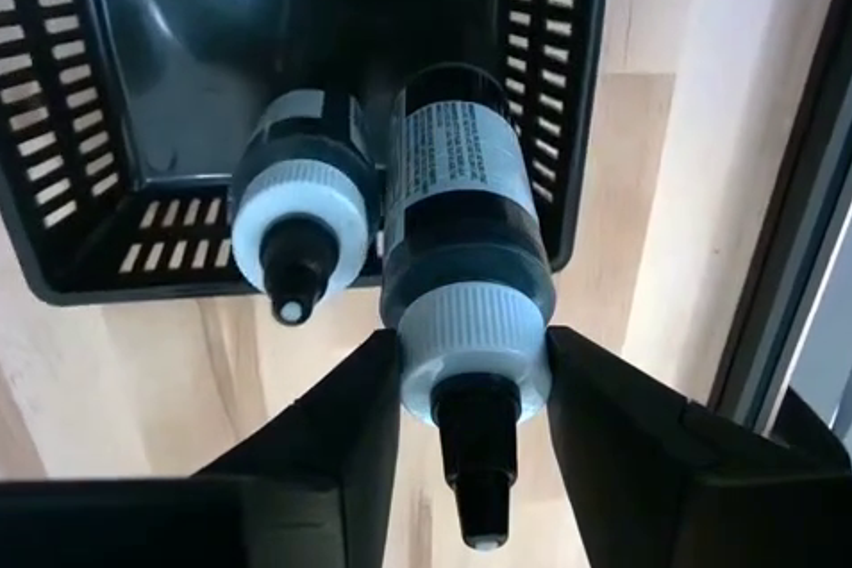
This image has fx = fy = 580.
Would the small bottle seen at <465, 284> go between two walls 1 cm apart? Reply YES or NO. NO
